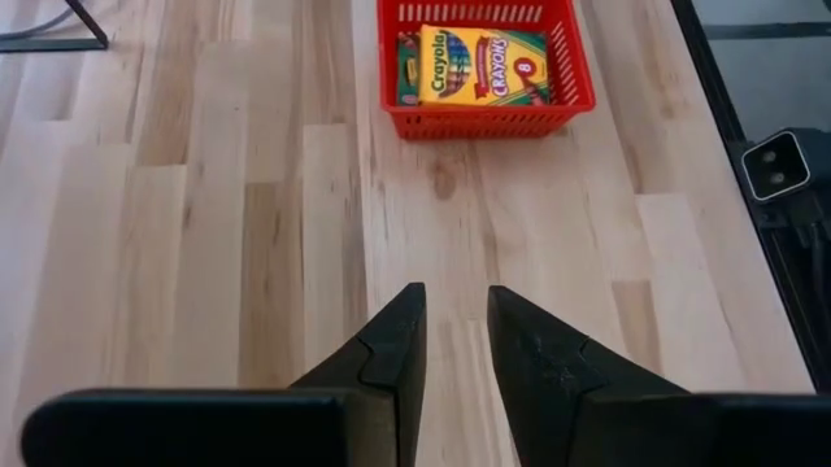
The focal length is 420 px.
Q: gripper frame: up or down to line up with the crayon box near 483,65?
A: It's up.
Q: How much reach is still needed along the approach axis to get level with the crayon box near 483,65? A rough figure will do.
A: Around 25 cm to go.
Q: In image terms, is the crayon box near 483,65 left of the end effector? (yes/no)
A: No
